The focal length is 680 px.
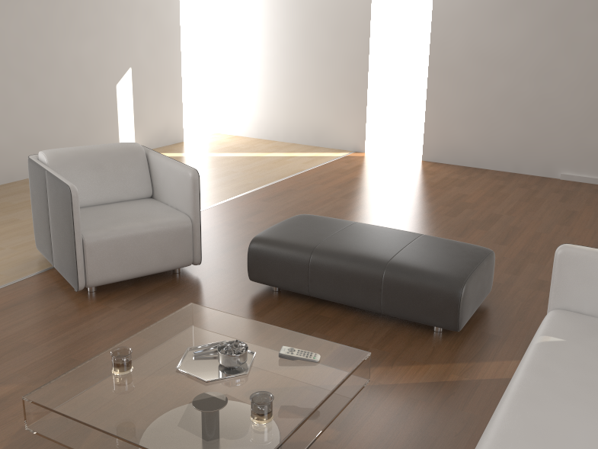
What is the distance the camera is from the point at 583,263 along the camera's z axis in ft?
9.23

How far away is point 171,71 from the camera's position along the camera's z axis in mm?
7840

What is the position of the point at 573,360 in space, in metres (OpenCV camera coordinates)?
(1.01, 0.50, 2.47)

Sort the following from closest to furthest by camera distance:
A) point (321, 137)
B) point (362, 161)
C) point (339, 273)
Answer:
point (339, 273)
point (362, 161)
point (321, 137)

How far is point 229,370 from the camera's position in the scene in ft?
8.34

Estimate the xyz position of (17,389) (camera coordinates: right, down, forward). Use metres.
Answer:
(-1.20, 0.70, 2.97)

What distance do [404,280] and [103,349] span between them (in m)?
1.51

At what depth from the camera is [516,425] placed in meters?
2.08

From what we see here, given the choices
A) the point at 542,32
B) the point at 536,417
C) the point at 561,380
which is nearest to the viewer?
the point at 536,417

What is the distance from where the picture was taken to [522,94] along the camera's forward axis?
22.1ft

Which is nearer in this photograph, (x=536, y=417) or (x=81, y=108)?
(x=536, y=417)

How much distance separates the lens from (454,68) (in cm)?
703

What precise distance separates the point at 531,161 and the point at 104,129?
14.6ft

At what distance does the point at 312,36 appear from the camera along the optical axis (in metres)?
7.78

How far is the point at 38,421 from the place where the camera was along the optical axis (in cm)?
244

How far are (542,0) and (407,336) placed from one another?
443 centimetres

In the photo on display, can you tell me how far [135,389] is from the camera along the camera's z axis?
242cm

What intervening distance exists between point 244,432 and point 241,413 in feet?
0.35

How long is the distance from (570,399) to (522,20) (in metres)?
5.22

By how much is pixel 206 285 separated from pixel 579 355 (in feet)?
7.33

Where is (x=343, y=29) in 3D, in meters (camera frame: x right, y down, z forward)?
(0.50, -2.21, 7.56)

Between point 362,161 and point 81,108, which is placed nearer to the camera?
point 81,108

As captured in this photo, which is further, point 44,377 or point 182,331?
point 44,377
